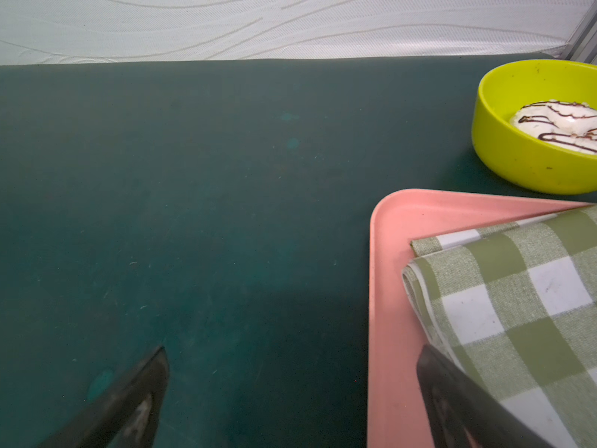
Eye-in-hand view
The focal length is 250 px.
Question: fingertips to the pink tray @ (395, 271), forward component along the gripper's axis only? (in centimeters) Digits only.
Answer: 6.9

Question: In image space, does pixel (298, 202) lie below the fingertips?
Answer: no

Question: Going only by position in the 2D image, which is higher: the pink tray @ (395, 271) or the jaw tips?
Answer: the pink tray @ (395, 271)

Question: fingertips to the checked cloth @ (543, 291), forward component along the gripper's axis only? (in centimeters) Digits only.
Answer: 4.9

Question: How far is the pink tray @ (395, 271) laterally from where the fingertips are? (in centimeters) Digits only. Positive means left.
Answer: -6.8

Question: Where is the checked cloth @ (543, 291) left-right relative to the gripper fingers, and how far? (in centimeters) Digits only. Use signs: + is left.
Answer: -14.4

